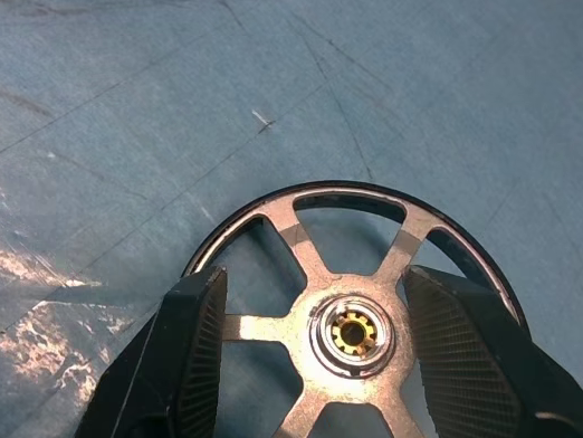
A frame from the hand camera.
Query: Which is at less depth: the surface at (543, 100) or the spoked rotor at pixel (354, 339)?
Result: The spoked rotor at pixel (354, 339), I think.
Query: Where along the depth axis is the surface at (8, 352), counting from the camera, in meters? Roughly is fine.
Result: 0.10 meters, roughly.
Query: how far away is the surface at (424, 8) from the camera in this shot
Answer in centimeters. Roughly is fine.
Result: 21 centimeters, roughly.
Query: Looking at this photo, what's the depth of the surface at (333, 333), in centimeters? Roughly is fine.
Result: Roughly 10 centimeters from the viewpoint.
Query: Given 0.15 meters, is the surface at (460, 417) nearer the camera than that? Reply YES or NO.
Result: YES
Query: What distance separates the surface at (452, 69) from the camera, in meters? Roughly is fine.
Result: Close to 0.20 meters.
